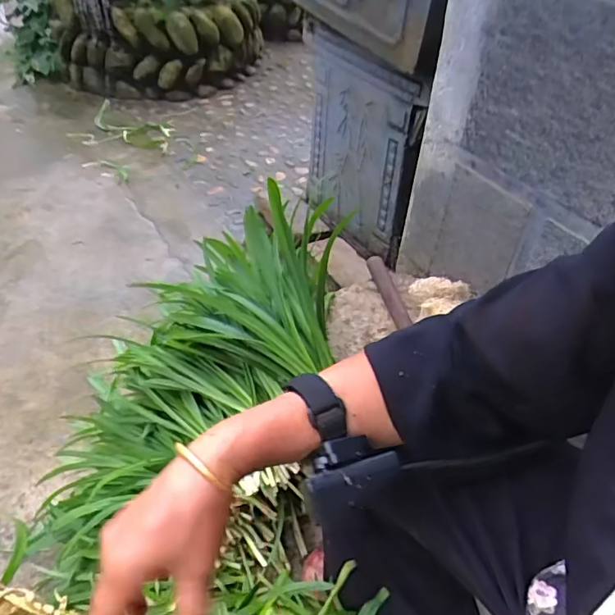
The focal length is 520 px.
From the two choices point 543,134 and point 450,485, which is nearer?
point 450,485

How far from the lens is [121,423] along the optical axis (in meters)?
0.773

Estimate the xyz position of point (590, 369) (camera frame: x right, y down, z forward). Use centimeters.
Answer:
(16.1, 3.5, 29.8)

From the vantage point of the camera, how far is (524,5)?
58.7 cm

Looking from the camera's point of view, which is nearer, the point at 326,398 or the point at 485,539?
the point at 326,398

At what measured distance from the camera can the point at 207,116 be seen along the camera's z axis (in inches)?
85.67

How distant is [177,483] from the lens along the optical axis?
1.088 feet

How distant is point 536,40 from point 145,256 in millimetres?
1096

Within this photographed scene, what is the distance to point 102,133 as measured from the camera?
1.964 metres

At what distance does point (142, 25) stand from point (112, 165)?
732mm

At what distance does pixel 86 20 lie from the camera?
2.087 metres

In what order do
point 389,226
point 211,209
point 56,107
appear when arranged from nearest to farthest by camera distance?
1. point 389,226
2. point 211,209
3. point 56,107

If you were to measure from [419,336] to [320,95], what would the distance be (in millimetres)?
986

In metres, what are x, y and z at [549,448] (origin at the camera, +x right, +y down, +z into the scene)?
(0.186, 0.109, 0.403)

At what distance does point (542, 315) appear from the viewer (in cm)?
33.1

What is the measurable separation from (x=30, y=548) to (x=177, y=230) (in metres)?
0.954

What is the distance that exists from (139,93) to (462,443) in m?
2.266

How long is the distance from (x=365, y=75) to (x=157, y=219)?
746 mm

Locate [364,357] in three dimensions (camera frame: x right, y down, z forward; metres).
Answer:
(0.044, 0.038, 0.400)

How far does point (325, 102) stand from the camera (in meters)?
1.233

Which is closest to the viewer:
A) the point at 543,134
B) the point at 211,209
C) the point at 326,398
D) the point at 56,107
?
the point at 326,398

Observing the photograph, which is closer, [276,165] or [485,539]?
[485,539]

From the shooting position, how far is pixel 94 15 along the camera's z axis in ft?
6.778
